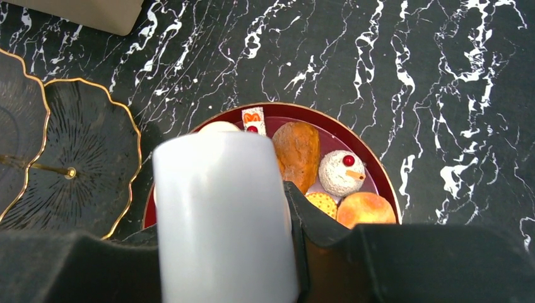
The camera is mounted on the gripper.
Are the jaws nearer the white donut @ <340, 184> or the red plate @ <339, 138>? the white donut
